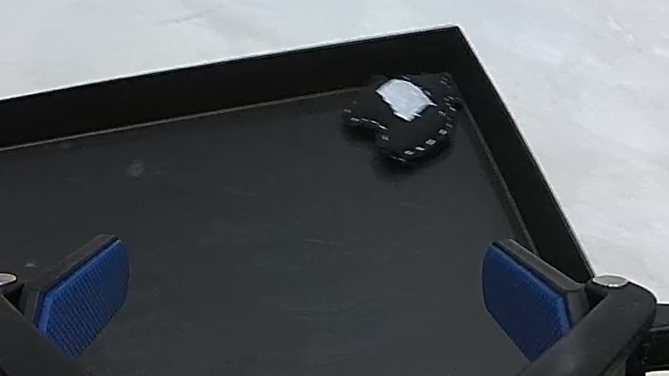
### If you measured straight from the black tray at column 308, row 278 to the small black plush at column 408, row 115 with a ruler, what would you get, in centimeters?
9.5 centimeters

### For the small black plush at column 408, row 115, is its width over 2 centimeters?
yes

### In terms of distance to the camera, which is greater: the small black plush at column 408, row 115 or the black tray at column 308, row 278?
the small black plush

